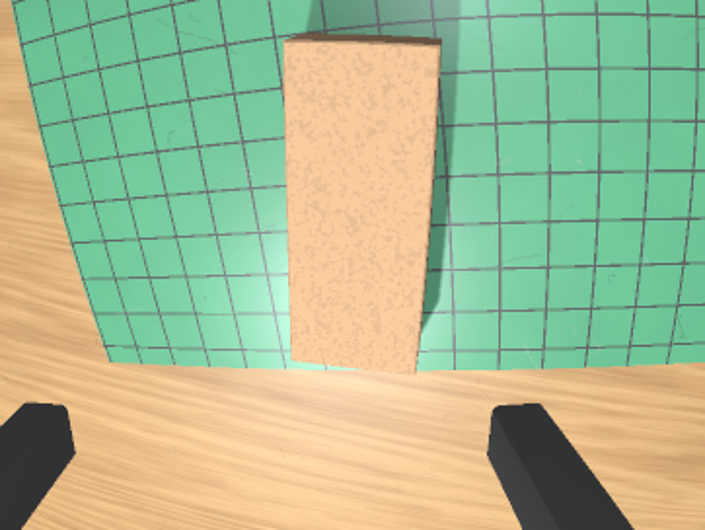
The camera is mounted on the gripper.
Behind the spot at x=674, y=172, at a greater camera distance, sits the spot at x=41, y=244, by 3 inches.
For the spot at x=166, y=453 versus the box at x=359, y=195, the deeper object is the spot at x=166, y=453.
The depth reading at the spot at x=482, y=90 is 9 inches.
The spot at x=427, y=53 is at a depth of 7 inches.
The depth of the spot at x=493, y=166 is 9 inches.
